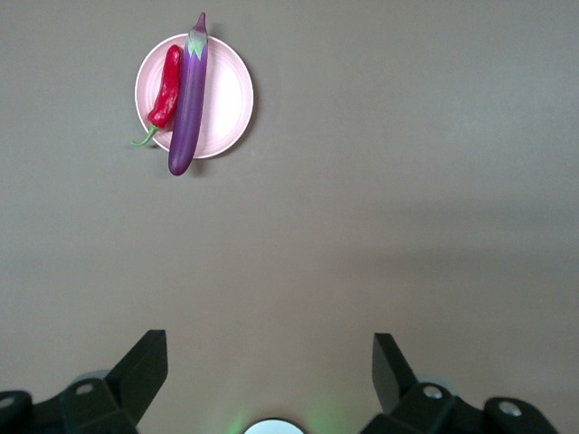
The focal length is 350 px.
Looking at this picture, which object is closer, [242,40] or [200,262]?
[242,40]

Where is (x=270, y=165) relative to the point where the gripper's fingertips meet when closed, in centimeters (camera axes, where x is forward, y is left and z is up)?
(44.9, 2.9, 15.8)

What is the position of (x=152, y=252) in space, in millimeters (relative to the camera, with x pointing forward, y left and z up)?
(650, 260, -59)

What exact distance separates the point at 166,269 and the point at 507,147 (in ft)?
2.10

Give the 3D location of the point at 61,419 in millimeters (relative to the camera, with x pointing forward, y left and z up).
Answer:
(96, 64, -55)

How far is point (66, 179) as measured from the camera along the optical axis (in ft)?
2.08

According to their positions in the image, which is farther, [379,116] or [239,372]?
[239,372]

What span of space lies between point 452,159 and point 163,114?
489mm

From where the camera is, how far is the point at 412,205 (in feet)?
2.01

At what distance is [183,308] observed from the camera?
66.6cm

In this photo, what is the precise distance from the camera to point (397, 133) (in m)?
0.59

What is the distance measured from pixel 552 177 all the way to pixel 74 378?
0.97 metres

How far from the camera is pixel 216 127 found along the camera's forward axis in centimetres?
60.0

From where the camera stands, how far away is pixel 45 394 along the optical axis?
71.2cm

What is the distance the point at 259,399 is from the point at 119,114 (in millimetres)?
596

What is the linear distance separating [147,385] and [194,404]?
0.66 metres

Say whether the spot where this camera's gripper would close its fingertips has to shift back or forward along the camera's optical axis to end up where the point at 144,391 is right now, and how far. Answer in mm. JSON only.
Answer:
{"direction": "back", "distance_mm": 36}

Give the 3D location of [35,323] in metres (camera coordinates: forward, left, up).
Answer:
(0.686, 0.507, -0.202)

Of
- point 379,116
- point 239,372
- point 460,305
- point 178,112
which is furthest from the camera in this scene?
point 239,372

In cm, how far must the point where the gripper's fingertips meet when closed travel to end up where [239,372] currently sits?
57.9

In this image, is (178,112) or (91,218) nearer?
(178,112)

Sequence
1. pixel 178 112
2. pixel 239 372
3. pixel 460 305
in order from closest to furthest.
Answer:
pixel 178 112 < pixel 460 305 < pixel 239 372

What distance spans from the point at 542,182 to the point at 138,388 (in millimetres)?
687

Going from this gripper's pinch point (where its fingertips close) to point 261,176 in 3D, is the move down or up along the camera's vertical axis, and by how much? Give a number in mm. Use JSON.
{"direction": "up", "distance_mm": 140}

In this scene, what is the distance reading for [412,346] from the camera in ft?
2.16

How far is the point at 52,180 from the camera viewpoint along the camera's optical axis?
0.64 meters

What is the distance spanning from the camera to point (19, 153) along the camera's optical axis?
2.064ft
